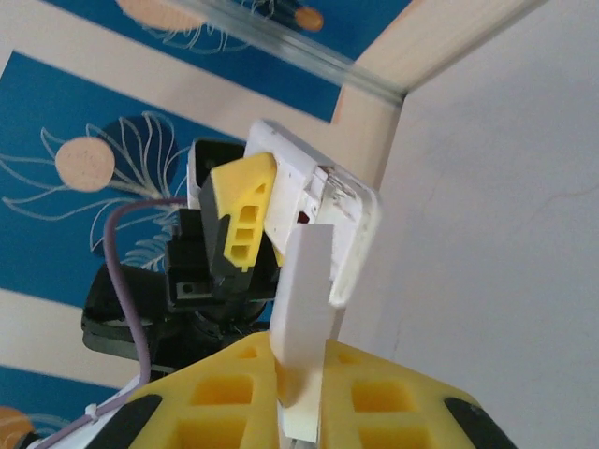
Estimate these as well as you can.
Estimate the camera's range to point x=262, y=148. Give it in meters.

0.207m

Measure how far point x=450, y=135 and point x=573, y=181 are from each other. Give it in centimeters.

25.5cm

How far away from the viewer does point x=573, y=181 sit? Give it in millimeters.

370mm

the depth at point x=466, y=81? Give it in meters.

0.609m

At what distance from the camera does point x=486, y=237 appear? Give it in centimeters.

45.6cm

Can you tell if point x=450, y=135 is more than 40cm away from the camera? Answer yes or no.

yes

